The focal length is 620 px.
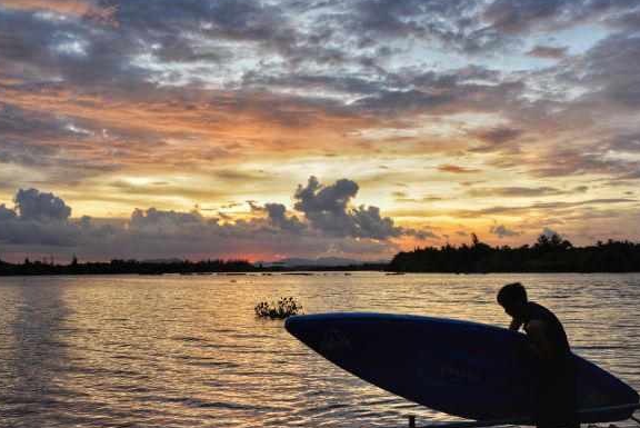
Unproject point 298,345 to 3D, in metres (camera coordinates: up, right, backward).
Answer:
(-7.02, -1.15, -32.78)

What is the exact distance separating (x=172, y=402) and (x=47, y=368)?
10.4 meters

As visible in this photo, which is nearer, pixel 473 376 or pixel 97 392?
pixel 473 376

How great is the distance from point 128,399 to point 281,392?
15.3ft

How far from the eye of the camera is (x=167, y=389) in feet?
66.7

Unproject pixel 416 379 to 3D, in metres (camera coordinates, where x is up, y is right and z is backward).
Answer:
(-2.59, 1.50, -9.53)

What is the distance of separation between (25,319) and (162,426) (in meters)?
43.3

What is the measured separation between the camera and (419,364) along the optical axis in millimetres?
9466

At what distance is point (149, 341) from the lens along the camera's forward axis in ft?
115

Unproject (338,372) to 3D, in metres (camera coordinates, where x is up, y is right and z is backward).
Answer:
(-6.07, 0.70, -23.33)

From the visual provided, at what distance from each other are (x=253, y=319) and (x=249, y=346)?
18.7 metres

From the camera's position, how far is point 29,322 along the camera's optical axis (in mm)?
49548

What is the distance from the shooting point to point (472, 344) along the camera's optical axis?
9.13m

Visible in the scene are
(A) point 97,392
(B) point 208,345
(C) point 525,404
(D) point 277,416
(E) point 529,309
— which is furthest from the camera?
(B) point 208,345

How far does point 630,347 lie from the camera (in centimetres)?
2852

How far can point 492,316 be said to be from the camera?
159 ft

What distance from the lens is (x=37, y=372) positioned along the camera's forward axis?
80.8ft

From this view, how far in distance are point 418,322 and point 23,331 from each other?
131 feet

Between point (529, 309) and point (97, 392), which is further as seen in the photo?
point (97, 392)

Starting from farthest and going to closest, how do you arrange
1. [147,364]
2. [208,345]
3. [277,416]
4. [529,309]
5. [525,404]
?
[208,345]
[147,364]
[277,416]
[525,404]
[529,309]

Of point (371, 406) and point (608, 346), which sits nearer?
point (371, 406)

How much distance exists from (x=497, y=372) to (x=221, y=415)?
31.2 feet

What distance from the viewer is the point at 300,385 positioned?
67.9ft
